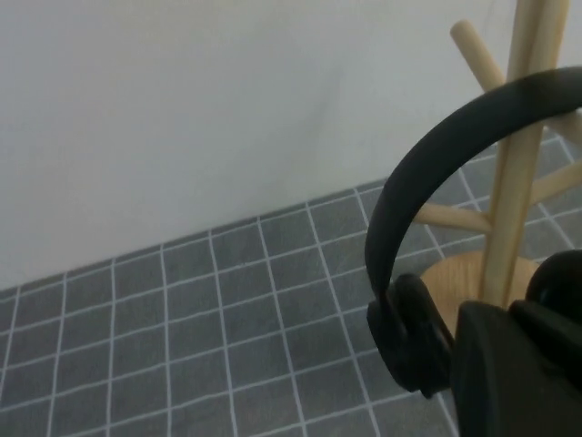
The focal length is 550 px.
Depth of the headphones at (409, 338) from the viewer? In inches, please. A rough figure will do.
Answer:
12 inches
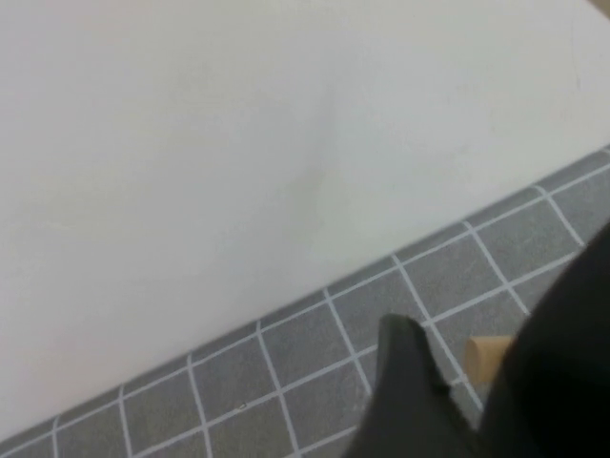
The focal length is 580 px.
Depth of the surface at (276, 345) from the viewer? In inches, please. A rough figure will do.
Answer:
14 inches
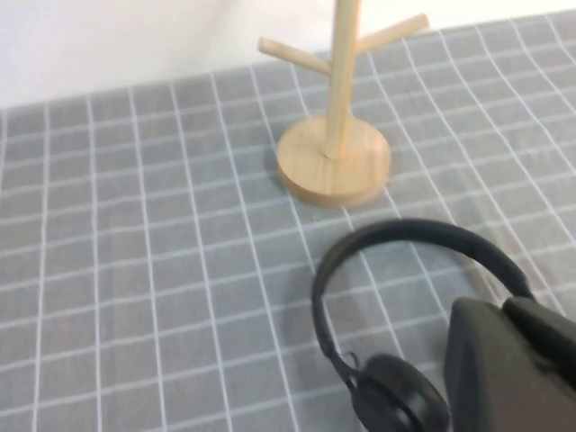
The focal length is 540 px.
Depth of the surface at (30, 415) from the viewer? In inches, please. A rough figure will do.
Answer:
17 inches
